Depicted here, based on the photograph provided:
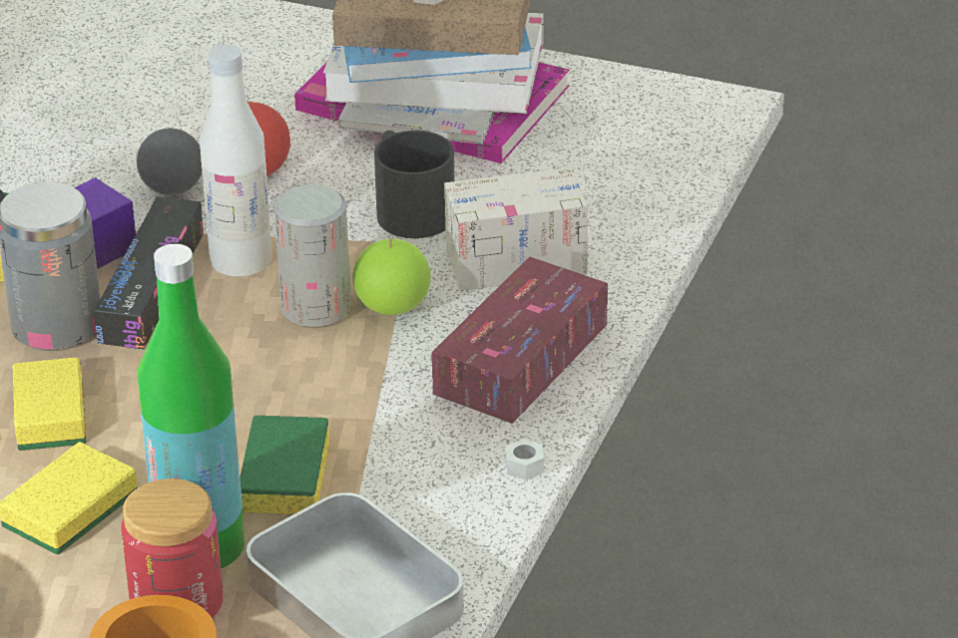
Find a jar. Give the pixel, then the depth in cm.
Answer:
(173,543), 240.1 cm

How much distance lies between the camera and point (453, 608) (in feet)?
8.05

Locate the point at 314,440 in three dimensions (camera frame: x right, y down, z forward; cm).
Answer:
(-14.3, 10.6, 261.6)

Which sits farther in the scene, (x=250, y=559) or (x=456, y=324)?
(x=456, y=324)

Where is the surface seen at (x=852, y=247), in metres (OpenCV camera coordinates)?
(0.525, -0.100, 4.219)

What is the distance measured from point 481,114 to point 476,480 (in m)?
0.55

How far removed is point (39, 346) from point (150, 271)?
0.416 feet

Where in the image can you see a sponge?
(68,497)

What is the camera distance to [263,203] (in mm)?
2833

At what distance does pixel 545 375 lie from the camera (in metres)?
2.70

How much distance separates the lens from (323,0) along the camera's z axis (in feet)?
15.72

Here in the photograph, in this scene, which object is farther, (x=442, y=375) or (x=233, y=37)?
(x=233, y=37)

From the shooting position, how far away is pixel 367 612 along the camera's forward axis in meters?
2.47

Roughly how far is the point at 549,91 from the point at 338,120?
223mm

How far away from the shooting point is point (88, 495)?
256.0 centimetres

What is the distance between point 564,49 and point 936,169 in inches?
25.16

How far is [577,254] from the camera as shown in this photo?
111.81 inches

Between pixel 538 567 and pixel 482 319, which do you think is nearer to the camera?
pixel 482 319

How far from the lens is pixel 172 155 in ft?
9.62
